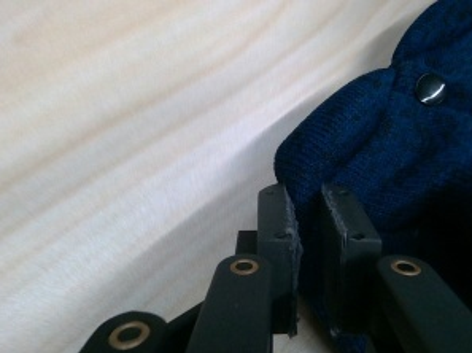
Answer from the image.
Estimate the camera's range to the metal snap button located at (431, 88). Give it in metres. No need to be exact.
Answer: Roughly 0.13 metres.
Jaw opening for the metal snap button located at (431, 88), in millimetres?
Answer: About 11 millimetres, judging by the image.
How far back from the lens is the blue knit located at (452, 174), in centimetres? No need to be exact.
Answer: It's 11 centimetres away.
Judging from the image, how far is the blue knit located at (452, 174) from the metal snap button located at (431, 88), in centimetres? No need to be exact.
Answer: Estimated: 4 centimetres.
